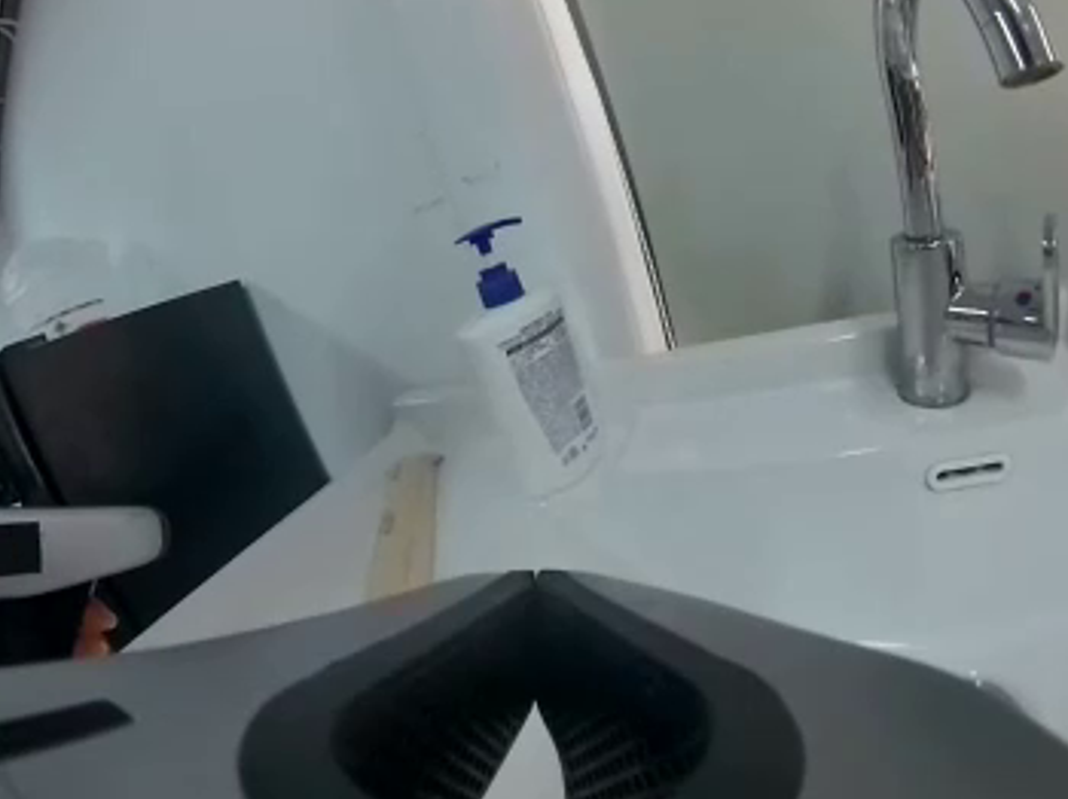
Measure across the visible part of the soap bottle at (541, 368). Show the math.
Real size ≈ 7.4 cm
Edge pixels: (485, 392), (578, 353)
Size in the image = √((578 - 485)² + (392 - 353)²) = 101 px
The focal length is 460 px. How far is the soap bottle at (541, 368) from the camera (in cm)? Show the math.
Distance from the camera = focal length · real size / size in the image = 460 · 7.4 / 101 = 33.7 cm
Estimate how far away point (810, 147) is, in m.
0.41
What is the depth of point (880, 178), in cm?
39.4
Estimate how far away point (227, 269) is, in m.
0.64
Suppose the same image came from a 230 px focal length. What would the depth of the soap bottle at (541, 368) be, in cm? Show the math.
Distance from the camera = focal length · real size / size in the image = 230 · 7.4 / 101 = 16.9 cm
